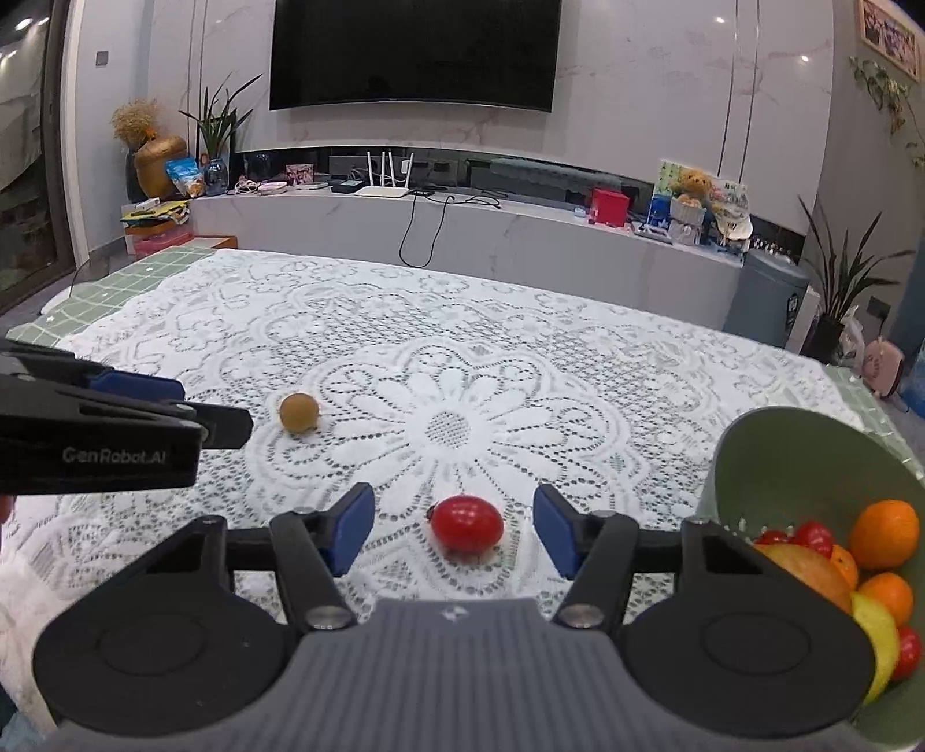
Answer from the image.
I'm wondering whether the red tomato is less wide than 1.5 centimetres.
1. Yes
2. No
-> 2. No
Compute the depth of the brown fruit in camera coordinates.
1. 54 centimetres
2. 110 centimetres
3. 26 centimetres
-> 3. 26 centimetres
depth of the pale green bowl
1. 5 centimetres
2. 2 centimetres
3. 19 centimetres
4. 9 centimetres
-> 3. 19 centimetres
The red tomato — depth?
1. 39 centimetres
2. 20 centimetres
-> 2. 20 centimetres
